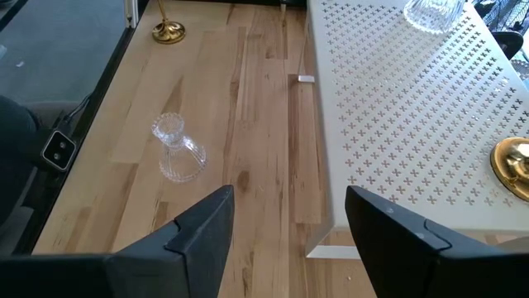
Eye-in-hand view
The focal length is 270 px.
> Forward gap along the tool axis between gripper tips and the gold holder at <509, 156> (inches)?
Roughly 4.9 in
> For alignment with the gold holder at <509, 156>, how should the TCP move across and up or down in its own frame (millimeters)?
204 mm to the right, 34 mm down
